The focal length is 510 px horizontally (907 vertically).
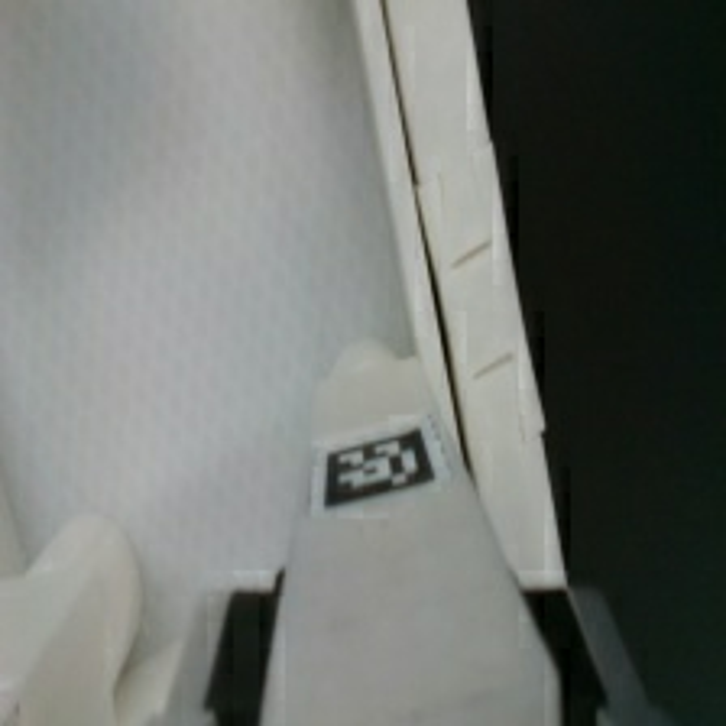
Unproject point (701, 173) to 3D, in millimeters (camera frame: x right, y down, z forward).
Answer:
(112, -35, 172)

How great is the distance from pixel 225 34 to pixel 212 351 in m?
0.060

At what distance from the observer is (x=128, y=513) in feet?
0.593

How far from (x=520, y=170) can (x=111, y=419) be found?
0.150m

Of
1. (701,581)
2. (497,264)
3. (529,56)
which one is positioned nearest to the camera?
(497,264)

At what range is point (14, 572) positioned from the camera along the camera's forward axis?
0.597ft

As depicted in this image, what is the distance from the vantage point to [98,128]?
0.559ft

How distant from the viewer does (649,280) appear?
17.7cm

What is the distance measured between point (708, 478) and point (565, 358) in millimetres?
59

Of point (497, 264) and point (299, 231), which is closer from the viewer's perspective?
point (497, 264)

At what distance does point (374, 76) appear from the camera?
0.143 m

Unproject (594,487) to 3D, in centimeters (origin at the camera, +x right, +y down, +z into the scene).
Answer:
(8.2, 2.6, 18.5)

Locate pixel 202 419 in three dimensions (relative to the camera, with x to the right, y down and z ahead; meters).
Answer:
(-0.058, 0.012, 0.181)

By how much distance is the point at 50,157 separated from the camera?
172 mm

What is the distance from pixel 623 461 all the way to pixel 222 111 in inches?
6.13

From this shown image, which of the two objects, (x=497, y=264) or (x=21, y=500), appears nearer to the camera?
(x=497, y=264)

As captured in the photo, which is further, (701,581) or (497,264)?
(701,581)

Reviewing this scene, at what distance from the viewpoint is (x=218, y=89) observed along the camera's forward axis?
16.8cm

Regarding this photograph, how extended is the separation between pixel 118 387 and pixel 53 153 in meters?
0.048

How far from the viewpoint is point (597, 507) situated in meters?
0.186

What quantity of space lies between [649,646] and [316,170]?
158mm

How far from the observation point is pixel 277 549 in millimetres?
174

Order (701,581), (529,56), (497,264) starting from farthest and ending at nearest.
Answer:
(701,581)
(529,56)
(497,264)
